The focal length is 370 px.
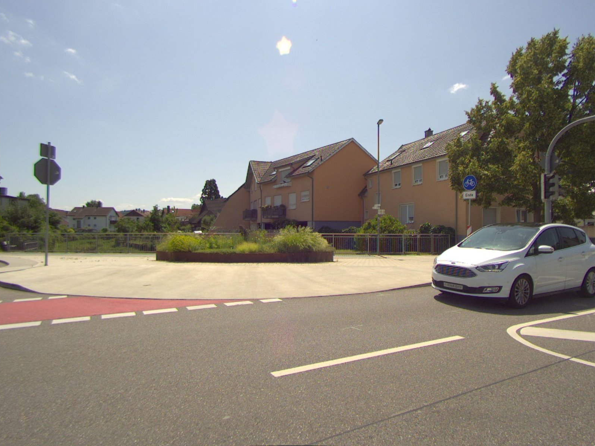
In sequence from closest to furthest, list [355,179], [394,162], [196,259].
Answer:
[196,259], [394,162], [355,179]

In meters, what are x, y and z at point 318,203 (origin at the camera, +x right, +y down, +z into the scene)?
(1.95, -1.82, 34.80)

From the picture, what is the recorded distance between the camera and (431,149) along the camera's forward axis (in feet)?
90.5

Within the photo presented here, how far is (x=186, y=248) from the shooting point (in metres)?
13.6

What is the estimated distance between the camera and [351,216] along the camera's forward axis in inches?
1409

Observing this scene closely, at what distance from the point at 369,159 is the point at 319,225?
8.94 meters

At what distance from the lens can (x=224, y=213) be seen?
167ft

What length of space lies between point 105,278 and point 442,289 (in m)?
8.20

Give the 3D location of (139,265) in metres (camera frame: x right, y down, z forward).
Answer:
(-5.01, 1.28, 11.57)

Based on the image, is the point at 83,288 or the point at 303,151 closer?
the point at 83,288

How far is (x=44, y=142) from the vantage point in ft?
42.8

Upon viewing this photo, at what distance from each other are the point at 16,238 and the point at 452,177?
34.4 metres

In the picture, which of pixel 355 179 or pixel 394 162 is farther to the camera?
pixel 355 179

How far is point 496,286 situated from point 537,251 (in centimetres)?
117

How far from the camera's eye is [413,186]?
28803mm

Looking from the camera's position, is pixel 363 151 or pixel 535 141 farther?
pixel 363 151

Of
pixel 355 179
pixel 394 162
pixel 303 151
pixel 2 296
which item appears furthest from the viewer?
pixel 303 151

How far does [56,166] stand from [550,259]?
15.5 meters

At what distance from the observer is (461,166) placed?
1787 cm

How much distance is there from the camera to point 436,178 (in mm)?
26573

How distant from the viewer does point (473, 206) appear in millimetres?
24527

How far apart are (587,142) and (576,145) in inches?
33.9

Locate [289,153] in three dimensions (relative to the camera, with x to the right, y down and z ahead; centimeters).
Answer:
(-95, -800, 4402)
